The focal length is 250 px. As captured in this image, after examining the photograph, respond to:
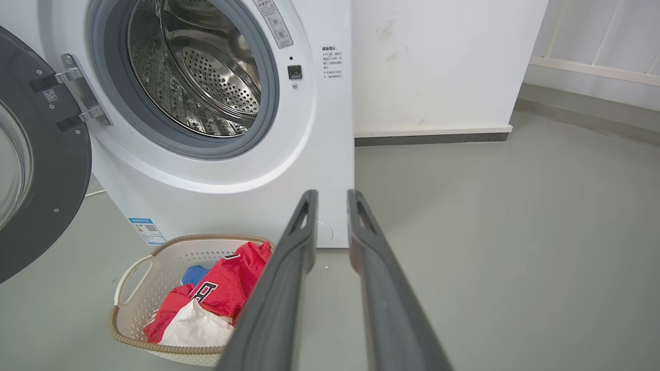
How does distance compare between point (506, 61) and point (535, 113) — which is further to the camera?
point (535, 113)

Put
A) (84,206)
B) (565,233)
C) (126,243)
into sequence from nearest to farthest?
(565,233) < (126,243) < (84,206)

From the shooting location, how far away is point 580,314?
1.723 feet

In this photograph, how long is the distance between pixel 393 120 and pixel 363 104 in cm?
14.3

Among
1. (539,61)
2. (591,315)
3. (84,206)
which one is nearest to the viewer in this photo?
(591,315)

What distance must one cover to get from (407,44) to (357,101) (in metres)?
0.269

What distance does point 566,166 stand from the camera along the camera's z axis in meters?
0.926

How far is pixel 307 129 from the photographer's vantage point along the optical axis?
487 mm

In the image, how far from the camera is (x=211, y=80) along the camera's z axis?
2.636 ft

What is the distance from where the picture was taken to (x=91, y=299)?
654mm

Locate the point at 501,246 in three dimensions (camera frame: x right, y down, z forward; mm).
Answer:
(477, 173, 683)

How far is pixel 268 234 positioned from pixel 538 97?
153.3cm

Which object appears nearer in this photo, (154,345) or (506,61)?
(154,345)

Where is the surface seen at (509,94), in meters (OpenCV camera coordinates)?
(0.717, -0.349, 0.978)

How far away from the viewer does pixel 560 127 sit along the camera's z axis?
1153 millimetres

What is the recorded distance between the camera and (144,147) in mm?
549

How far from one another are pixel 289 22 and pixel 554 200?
0.943m

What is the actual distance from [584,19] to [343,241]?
60.40 inches

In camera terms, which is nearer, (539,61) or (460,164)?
(460,164)

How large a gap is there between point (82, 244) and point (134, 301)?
0.529 m

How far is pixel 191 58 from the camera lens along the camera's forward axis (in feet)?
2.519

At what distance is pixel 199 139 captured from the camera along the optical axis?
0.565m

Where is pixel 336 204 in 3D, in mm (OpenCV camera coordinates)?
(22, 48, 587)
